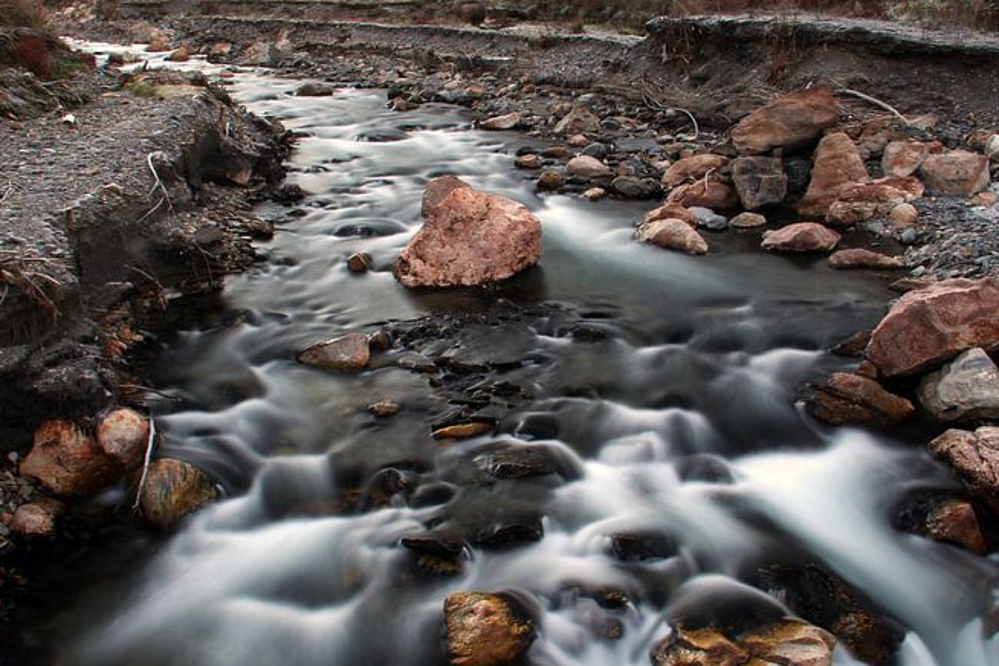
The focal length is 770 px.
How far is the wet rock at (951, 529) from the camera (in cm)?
410.9
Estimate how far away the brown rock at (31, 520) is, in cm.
411.7
